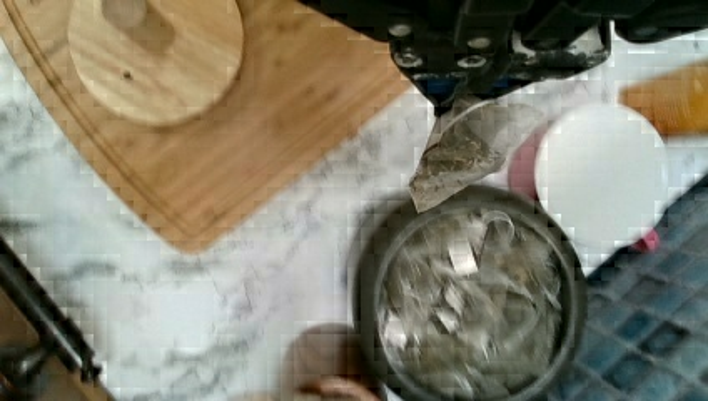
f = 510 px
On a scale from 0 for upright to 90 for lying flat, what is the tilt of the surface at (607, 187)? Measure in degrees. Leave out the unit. 89
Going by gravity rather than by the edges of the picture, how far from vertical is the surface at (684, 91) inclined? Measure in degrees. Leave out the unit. 18
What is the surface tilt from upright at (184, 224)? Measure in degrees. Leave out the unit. 83
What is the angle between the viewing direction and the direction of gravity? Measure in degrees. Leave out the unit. 2
